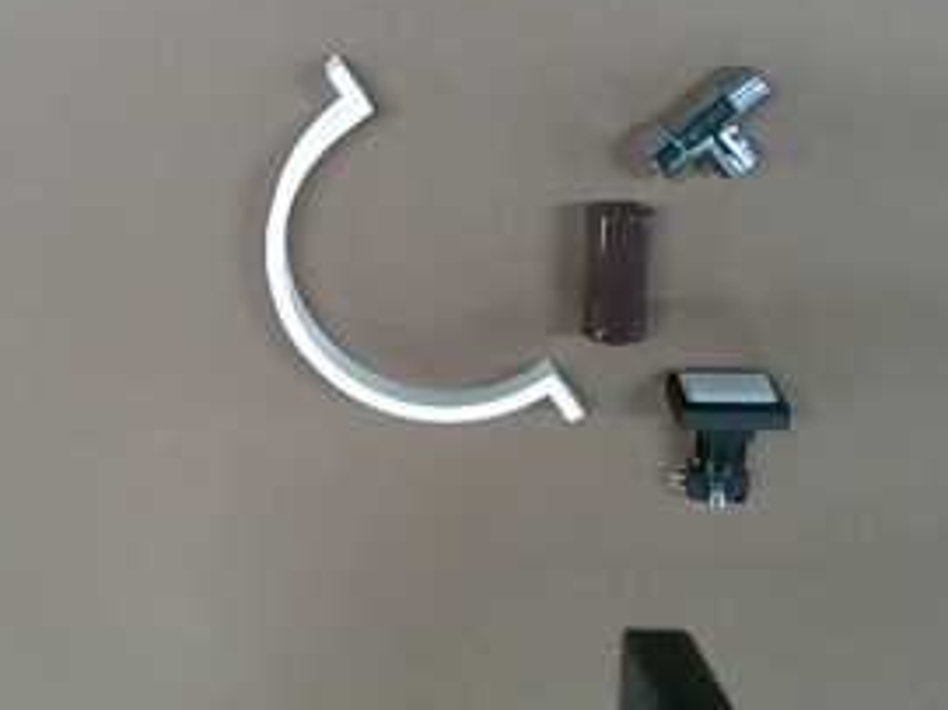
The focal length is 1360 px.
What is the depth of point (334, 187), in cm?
63.0
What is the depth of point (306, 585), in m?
0.677
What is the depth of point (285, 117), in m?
0.624
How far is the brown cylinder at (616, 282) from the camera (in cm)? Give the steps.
Physical span ≈ 6.5 cm
Opposite edges: (614, 344), (619, 201)
Span in the image = √((619 - 614)² + (344 - 201)²) = 143 px
Distance = focal length · physical span / span in the image = 1360 · 6.5 / 143 = 61.8 cm
